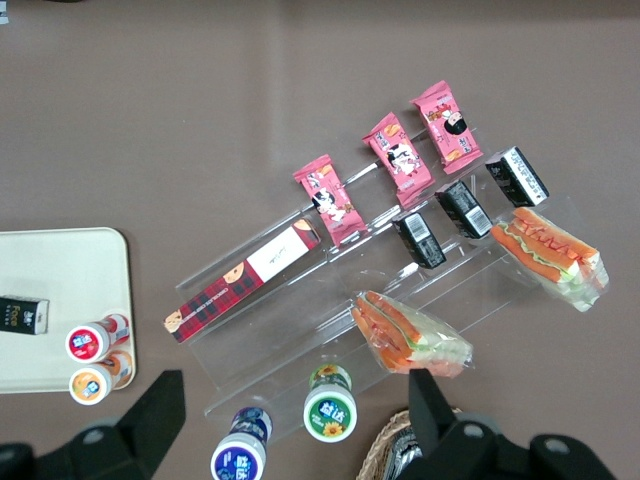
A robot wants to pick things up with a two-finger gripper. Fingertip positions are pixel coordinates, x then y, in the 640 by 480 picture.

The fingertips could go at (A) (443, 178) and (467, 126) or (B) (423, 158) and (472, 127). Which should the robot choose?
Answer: B

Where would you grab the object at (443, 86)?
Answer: [[419, 148], [466, 117]]

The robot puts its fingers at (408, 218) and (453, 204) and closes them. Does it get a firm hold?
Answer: No

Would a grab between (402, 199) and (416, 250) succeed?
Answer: No

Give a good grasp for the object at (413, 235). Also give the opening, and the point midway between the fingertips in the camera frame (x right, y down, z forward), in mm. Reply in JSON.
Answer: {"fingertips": [[399, 249], [434, 228]], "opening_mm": 53, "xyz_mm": [118, -2, 495]}

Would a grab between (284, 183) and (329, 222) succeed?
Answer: No

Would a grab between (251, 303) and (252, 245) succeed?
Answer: Yes

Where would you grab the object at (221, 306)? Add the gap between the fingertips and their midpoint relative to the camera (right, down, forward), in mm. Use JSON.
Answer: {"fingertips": [[233, 260], [258, 295]], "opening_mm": 60, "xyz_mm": [-109, 53, 538]}

